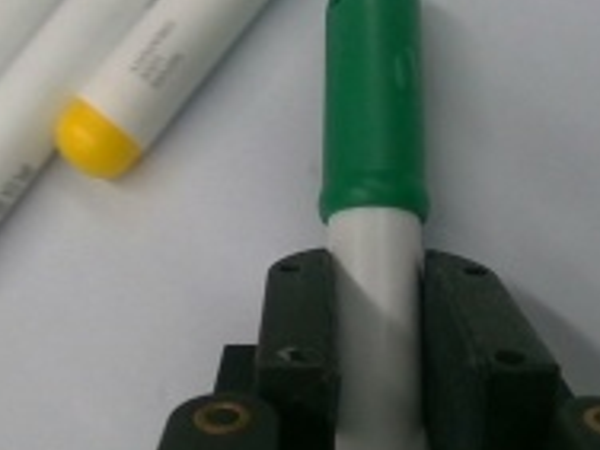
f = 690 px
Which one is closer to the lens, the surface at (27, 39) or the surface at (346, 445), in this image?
The surface at (346, 445).
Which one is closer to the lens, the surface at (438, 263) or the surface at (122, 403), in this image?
The surface at (438, 263).
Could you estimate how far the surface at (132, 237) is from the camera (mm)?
125 mm.
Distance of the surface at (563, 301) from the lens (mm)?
110 mm.
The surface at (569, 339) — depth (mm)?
109 mm.
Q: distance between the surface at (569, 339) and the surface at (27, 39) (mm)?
108 mm.
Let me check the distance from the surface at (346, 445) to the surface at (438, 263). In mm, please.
26 mm.
